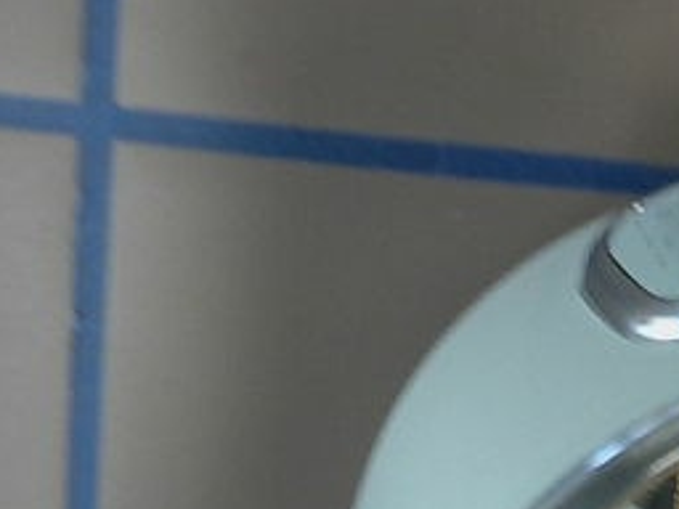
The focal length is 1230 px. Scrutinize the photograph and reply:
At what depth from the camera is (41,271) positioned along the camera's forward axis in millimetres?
344

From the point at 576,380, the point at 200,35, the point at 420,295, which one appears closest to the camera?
the point at 576,380

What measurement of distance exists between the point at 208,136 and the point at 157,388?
0.248ft

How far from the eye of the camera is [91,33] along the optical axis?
0.324 m

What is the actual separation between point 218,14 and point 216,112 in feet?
0.085

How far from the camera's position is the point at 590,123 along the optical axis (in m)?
0.331

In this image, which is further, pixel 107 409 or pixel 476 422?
pixel 107 409

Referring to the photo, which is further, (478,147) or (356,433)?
(356,433)

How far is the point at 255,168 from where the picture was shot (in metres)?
0.335

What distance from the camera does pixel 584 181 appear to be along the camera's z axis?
1.104 feet

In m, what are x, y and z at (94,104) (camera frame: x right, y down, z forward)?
(-0.064, -0.040, 0.330)

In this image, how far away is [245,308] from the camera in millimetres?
348

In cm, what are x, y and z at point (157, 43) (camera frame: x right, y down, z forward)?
(-4.7, -5.5, 32.5)

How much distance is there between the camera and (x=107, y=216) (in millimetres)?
339

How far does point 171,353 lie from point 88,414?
0.031 m

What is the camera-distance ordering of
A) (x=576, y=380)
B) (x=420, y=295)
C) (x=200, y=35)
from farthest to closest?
(x=420, y=295) > (x=200, y=35) > (x=576, y=380)

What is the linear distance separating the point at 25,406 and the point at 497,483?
185 millimetres

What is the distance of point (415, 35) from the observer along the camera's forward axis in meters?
0.324

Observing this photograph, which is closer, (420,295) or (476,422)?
(476,422)

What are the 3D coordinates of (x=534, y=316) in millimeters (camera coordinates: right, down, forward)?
(37, 12, 233)

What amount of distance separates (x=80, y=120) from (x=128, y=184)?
0.021 meters

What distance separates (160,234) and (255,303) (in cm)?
3.3

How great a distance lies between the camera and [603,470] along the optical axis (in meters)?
0.204
